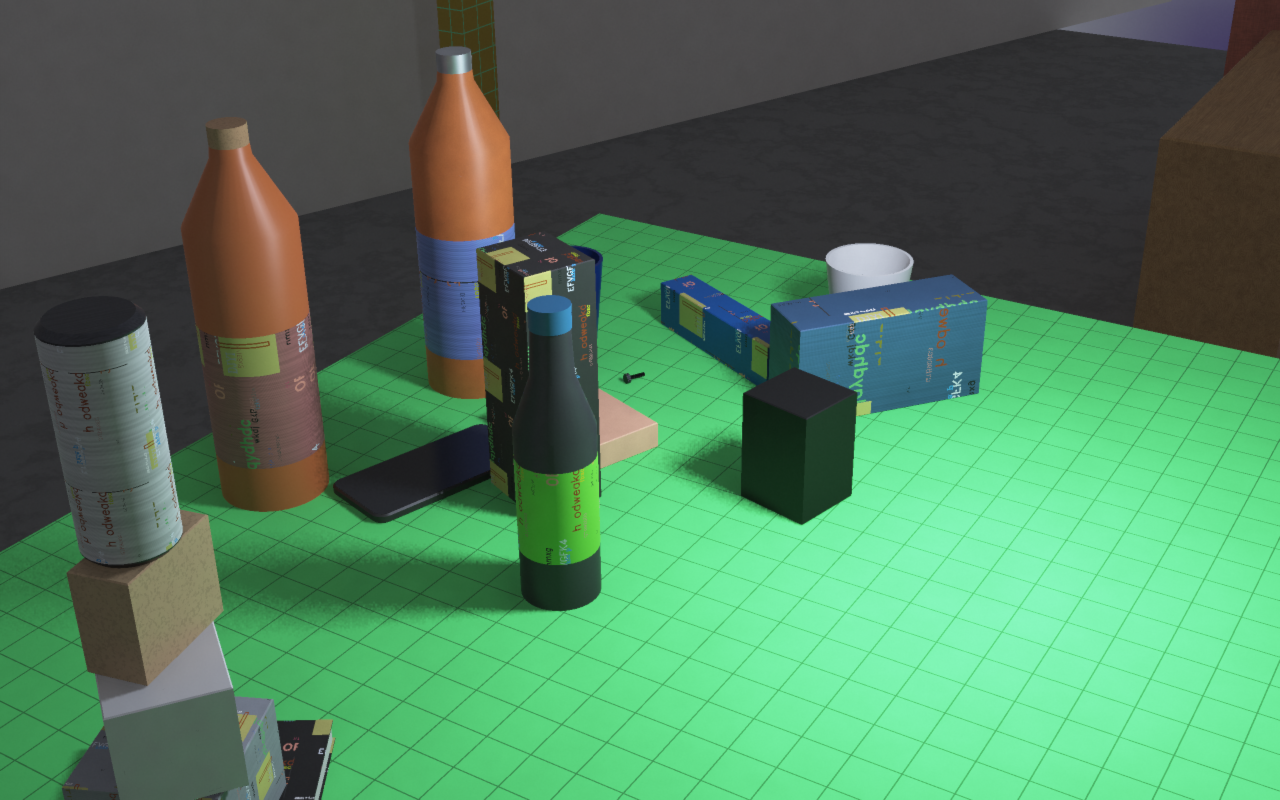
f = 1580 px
What distance separates the box at pixel [798, 444] from the camera?
4.0 feet

How far does the camera sit from the bottle at pixel [556, 469]?
3.6 feet

The surface at [936, 225] — depth?
13.0 feet

Which is farther away in this picture, the surface at [884, 297] or the surface at [580, 294]?
the surface at [884, 297]

How far back from the lens is the surface at [47, 747]?
3.4 feet

Calculate the distance from the bottle at pixel [556, 469] to the box at pixel [798, 444].
0.7 feet

In this picture, how far from the camera is the surface at [506, 474]?
4.2 feet

How much distance separates the camera from the surface at [838, 470]?
4.1 feet

